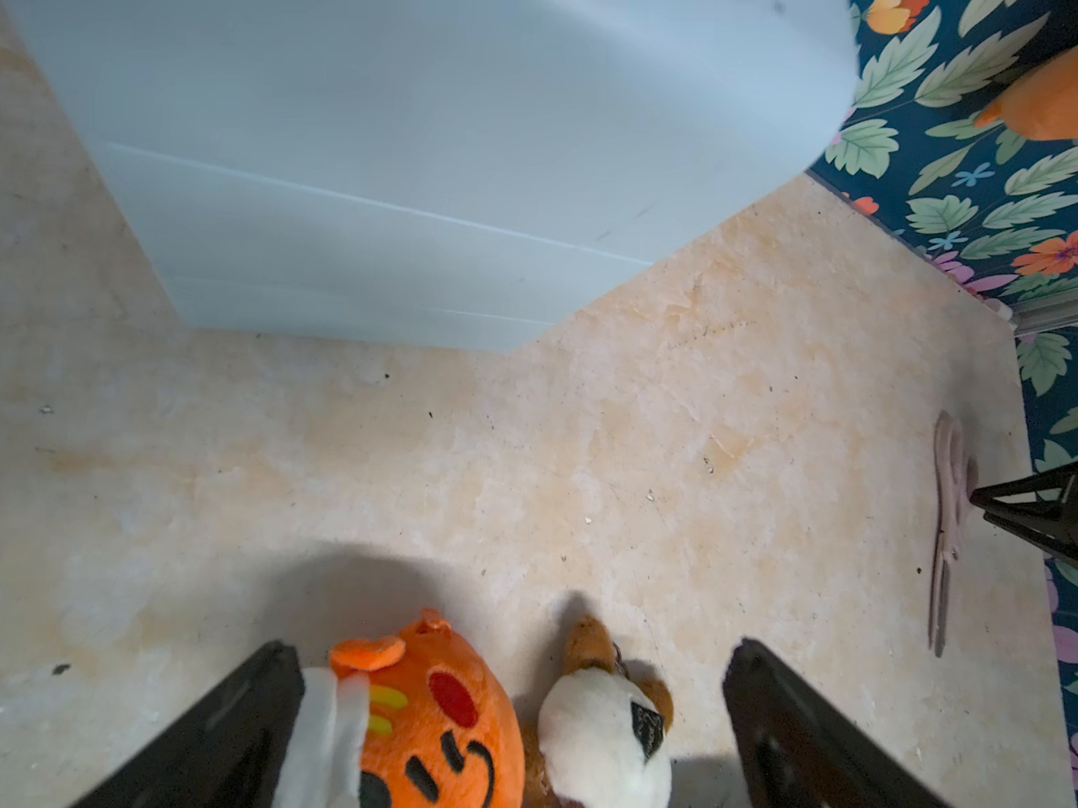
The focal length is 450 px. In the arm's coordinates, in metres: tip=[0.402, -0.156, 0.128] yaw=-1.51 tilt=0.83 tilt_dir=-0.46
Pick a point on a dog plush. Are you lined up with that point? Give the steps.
Dog plush: at (597, 761)
Going straight down, the gripper lands at: (395, 590)
Offset right in the image ≈ 0.076 m
Offset up in the image ≈ -0.063 m
Image right, in the arm's axes = (cos(yaw), sin(yaw)) = (cos(-1.51), sin(-1.51)) = (0.061, -0.998)
Image up, in the arm's axes = (-sin(yaw), cos(yaw)) = (0.998, 0.061)
Move = offset right * image right + offset up * image up = 0.076 * (0.061, -0.998) + (-0.063) * (0.998, 0.061) = (-0.058, -0.080) m
Goal = tip + move = (0.402, -0.156) + (-0.058, -0.080) = (0.344, -0.236) m
Distance to move = sqrt((-0.058)^2 + (-0.080)^2) = 0.099 m
Lined up (within 0.02 m)? 0.099 >= 0.02, so no
